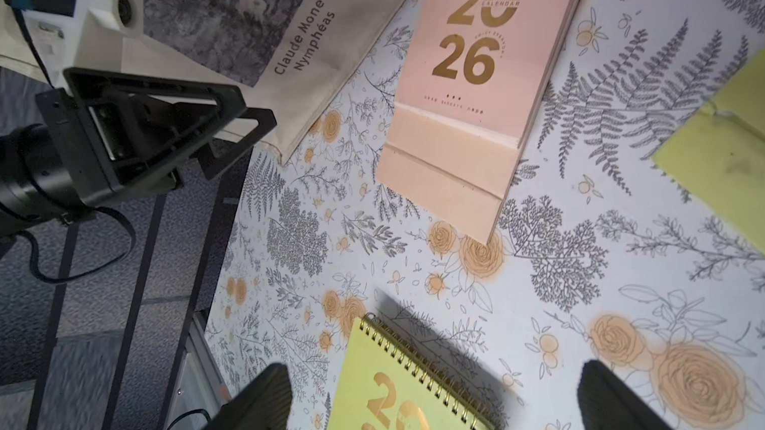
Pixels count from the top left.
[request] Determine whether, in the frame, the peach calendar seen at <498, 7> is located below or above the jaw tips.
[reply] above
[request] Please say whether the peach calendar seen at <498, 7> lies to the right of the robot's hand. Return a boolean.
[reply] true
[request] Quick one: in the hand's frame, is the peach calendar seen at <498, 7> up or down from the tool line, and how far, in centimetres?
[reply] up by 8.7
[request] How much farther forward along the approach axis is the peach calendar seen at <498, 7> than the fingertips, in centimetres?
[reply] 24.7
